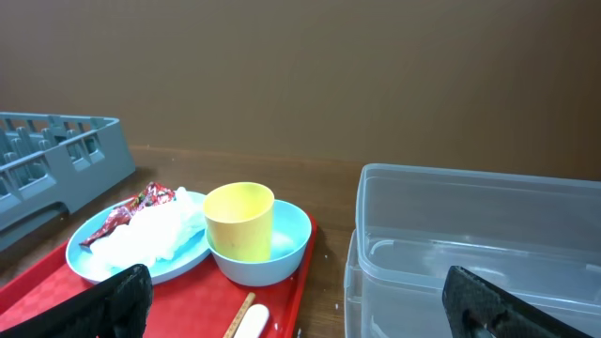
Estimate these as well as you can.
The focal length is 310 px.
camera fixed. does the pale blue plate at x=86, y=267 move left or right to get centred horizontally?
right
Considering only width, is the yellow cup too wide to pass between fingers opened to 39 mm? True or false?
True.
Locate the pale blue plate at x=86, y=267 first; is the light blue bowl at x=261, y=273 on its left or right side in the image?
right
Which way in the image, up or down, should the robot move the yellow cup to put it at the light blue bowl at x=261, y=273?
down
